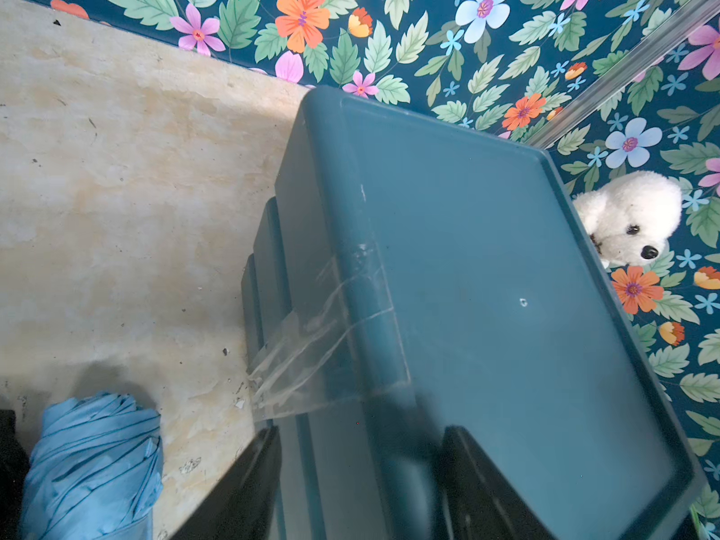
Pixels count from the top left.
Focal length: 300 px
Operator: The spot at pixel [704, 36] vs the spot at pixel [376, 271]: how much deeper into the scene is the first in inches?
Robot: 15.3 inches
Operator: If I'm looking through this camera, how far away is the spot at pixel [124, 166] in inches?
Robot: 12.0 inches
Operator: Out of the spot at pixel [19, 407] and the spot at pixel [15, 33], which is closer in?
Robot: the spot at pixel [19, 407]
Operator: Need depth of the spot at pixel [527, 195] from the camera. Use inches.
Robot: 7.6 inches
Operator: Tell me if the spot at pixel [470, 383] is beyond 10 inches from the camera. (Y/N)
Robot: N
